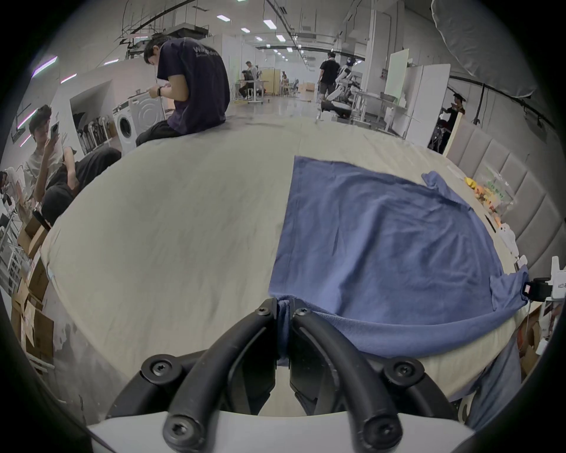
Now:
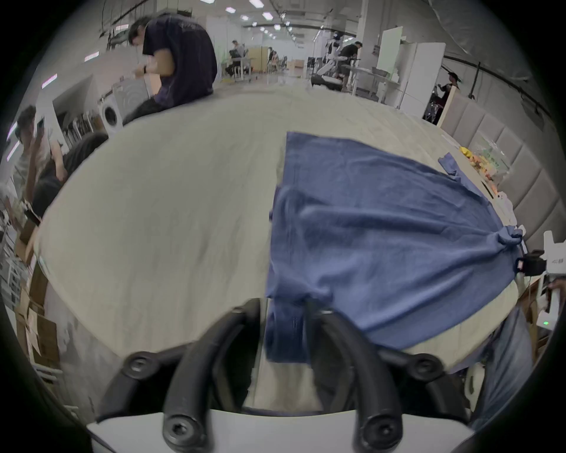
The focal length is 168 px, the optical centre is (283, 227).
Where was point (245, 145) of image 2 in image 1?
[252, 196]
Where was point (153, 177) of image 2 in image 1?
[164, 220]
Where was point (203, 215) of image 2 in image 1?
[211, 274]
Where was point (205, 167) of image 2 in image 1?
[213, 220]
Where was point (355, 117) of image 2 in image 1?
[361, 158]
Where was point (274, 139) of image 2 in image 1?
[280, 190]
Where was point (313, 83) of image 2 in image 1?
[323, 109]
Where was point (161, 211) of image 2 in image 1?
[172, 262]
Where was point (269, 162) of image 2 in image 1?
[274, 220]
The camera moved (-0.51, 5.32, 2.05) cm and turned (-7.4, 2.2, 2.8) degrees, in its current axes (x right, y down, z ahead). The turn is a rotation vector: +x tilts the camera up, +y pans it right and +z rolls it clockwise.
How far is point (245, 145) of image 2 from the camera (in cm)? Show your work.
Same point in image 1: (252, 196)
Lens distortion: too large to triangulate
Estimated depth ≈ 27.3 cm
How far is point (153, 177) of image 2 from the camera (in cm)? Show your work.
Same point in image 1: (164, 220)
Lens distortion: too large to triangulate
Estimated depth ≈ 22.5 cm
